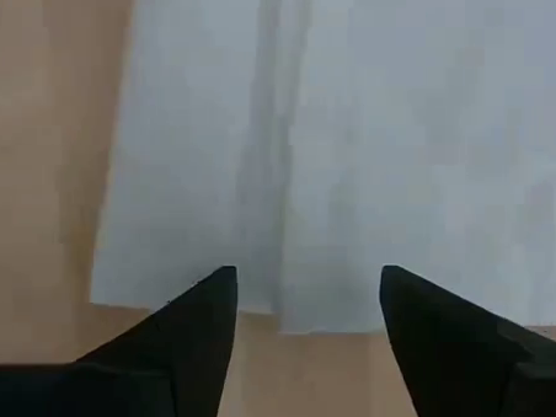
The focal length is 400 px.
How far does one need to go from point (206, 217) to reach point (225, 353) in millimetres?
40

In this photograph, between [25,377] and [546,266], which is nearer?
[25,377]

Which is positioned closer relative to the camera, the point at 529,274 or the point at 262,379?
the point at 262,379

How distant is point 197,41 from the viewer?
0.363 ft

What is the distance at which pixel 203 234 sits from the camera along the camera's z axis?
0.114m

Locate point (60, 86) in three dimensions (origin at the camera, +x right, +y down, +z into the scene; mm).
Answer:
(-56, -32, 102)

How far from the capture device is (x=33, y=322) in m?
0.103

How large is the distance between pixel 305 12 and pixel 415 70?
4.1 cm

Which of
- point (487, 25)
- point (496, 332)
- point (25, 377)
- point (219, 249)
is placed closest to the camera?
point (25, 377)

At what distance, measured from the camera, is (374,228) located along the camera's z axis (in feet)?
0.428

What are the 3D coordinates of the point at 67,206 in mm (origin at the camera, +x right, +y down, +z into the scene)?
(-56, -1, 103)

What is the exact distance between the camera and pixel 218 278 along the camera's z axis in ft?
0.307

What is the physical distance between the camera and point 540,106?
5.83 inches

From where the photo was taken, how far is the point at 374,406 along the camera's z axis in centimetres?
13.4

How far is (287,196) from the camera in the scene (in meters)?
0.121

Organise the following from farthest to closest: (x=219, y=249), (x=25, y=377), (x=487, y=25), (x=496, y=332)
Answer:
1. (x=487, y=25)
2. (x=219, y=249)
3. (x=496, y=332)
4. (x=25, y=377)

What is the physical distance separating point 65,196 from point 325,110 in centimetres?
7.8

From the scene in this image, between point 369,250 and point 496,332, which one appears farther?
point 369,250

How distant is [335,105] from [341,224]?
37mm

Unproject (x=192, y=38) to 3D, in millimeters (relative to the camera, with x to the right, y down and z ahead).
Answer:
(-24, -47, 110)

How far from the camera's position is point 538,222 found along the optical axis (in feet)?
0.496

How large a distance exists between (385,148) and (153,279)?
0.271ft

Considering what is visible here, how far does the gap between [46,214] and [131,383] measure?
76 millimetres
